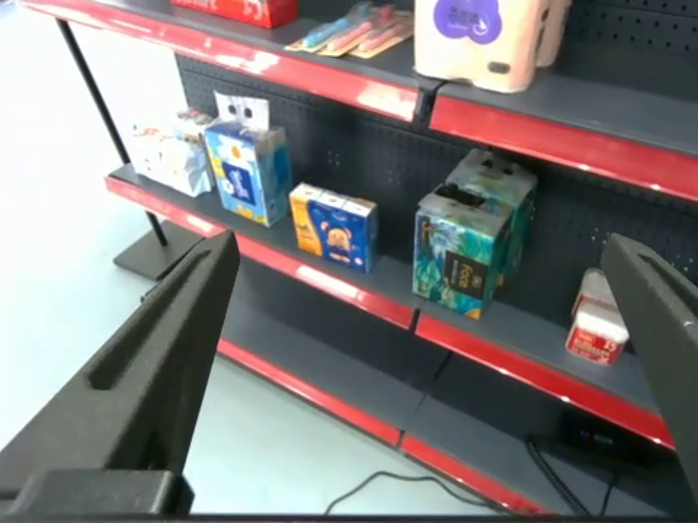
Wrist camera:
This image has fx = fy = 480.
> What is the depth value of pixel (445, 422) in cm? Don't use digits.
one hundred three centimetres
> I'd like the distance from the camera to pixel (502, 388). In cm, please. Don't use digits.
one hundred eight centimetres
> As seen in the photo, which lies farther from the camera: pixel (564, 388) or pixel (394, 376)?
pixel (394, 376)
> Tell me how far into the scene pixel (181, 212) sits, measured from the camera. In cm, please. Don't use digits.
one hundred four centimetres
